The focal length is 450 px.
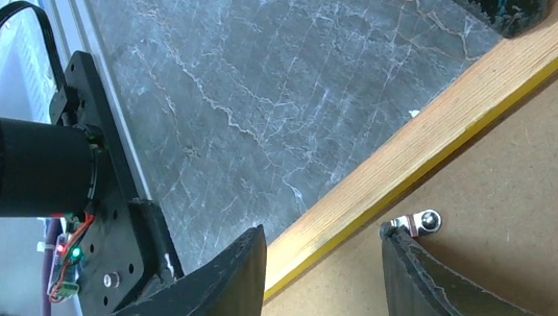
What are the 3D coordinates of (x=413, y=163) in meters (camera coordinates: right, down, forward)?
(0.042, 0.002, 0.138)

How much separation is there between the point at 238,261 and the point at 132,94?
0.239 metres

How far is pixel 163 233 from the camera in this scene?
10.84 inches

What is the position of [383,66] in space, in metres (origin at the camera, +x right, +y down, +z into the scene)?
(0.041, -0.035, 0.173)

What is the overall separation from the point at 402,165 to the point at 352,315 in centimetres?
5.9

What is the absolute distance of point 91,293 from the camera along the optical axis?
12.28 inches

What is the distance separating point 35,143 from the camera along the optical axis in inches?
11.46

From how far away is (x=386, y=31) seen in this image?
0.570 feet

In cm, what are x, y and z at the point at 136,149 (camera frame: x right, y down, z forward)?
(-9.3, -0.5, 31.0)

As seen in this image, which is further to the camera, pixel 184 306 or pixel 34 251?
pixel 34 251

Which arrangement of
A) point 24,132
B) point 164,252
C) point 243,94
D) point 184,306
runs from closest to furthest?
1. point 184,306
2. point 243,94
3. point 164,252
4. point 24,132

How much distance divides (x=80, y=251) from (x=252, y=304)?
0.251m

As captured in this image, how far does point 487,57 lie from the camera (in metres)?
0.124

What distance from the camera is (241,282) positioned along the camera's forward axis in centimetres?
10.1

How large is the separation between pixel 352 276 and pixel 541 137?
0.262 feet

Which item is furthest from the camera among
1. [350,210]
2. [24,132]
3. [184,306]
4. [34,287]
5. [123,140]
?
[34,287]

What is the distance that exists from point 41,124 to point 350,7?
21.9 centimetres

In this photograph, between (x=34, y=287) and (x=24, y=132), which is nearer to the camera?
(x=24, y=132)

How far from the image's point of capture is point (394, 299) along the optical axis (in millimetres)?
112

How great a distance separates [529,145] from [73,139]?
0.276 m

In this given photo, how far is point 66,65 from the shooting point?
415 mm

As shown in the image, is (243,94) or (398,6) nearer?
(398,6)

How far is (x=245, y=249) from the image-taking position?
11.8 cm
